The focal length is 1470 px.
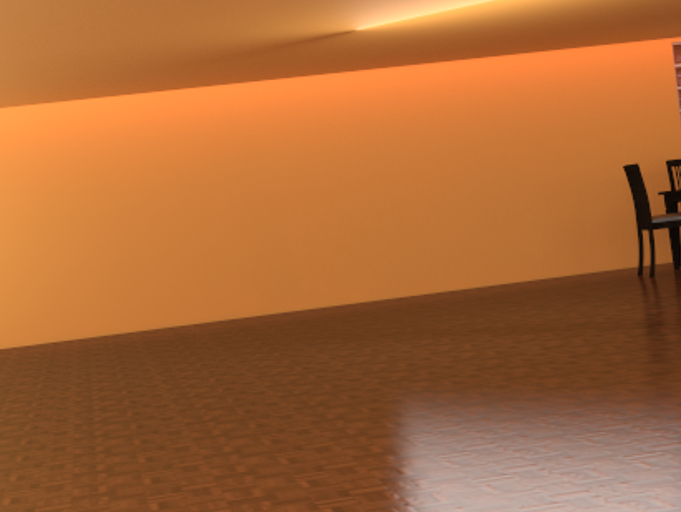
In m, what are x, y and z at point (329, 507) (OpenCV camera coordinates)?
(-0.03, 0.64, 3.75)

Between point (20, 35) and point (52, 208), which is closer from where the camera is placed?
point (20, 35)

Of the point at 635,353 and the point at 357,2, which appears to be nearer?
the point at 635,353

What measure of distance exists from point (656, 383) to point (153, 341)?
5.13 metres

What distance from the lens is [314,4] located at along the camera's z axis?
6.95 meters

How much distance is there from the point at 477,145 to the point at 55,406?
5437 millimetres

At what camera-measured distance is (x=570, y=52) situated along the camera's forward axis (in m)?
11.5

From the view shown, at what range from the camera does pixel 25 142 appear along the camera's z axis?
1077cm

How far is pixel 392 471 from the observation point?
13.6 feet

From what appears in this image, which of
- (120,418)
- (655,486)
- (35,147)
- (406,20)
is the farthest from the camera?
(35,147)

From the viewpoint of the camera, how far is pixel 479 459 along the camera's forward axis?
418 cm

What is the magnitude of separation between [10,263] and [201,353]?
110 inches

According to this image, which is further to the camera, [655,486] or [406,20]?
[406,20]

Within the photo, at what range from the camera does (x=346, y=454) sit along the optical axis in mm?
4518

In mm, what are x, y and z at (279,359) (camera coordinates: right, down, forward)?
(-315, 537, 7623)

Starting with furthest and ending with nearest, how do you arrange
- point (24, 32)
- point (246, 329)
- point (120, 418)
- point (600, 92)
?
point (600, 92), point (246, 329), point (24, 32), point (120, 418)

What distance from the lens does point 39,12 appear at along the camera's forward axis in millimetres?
6183

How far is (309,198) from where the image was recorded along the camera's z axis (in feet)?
36.5

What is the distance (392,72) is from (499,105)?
0.87 meters

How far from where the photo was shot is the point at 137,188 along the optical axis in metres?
10.9

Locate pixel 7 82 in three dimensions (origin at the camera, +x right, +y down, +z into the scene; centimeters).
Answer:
(-198, -103, 872)

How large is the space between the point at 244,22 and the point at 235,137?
376cm

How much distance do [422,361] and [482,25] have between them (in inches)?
108
